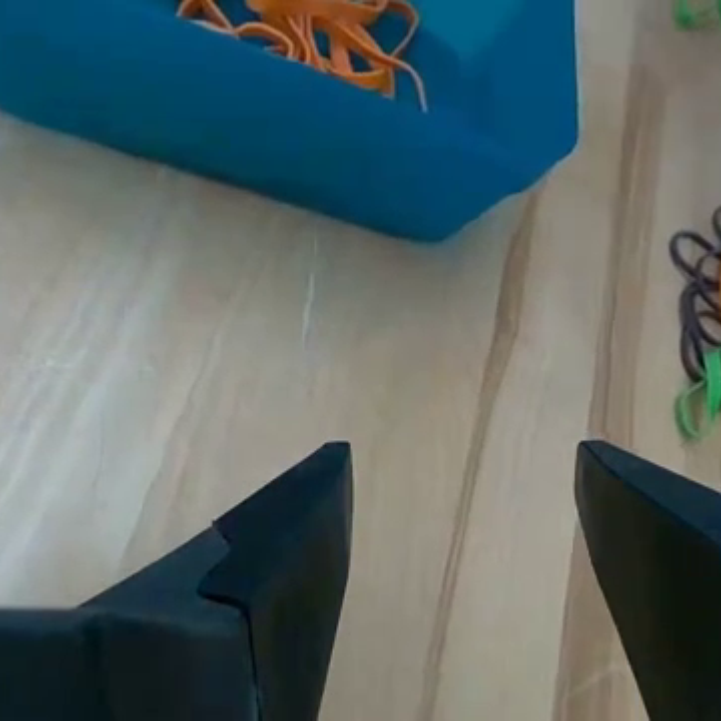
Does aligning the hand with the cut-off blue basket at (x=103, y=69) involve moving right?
No
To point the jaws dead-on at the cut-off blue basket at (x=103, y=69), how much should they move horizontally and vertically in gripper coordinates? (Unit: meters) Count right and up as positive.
(-0.090, 0.071)
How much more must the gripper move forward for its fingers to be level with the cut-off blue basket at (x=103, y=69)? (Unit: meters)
0.091
